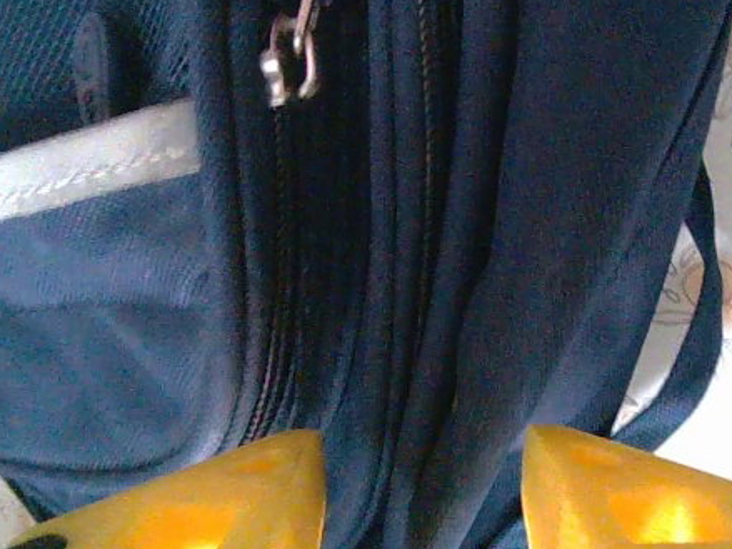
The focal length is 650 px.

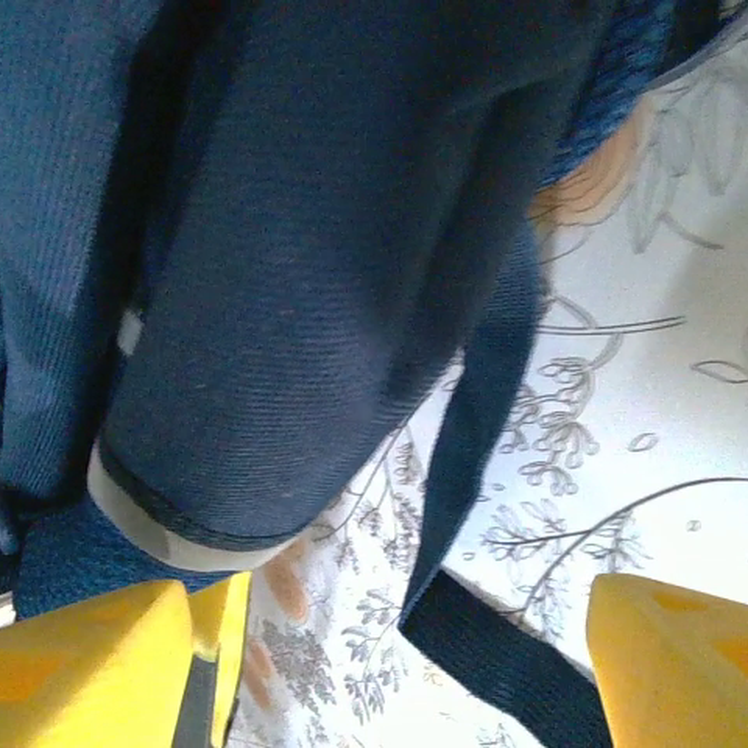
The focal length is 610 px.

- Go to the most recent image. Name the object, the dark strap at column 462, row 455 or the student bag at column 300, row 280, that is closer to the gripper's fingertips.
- the student bag
